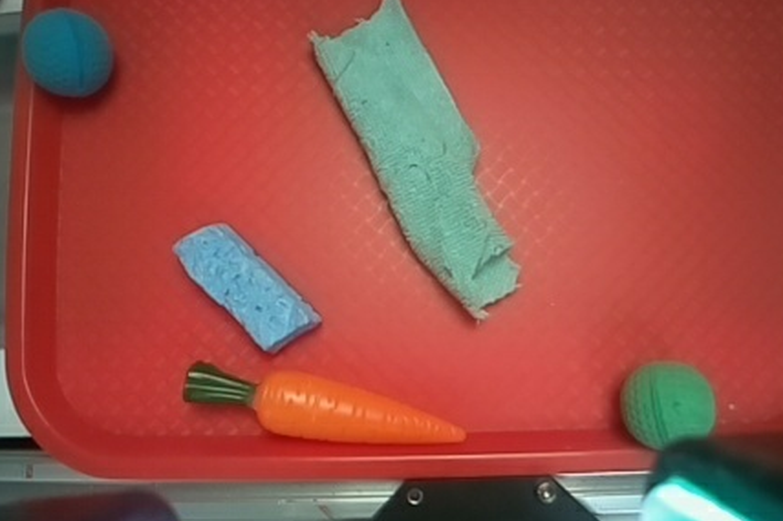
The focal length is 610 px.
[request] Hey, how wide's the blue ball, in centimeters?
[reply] 4.1 centimetres
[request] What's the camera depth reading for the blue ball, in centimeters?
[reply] 27.2 centimetres
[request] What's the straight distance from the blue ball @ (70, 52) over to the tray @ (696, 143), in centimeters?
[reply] 31.0 centimetres
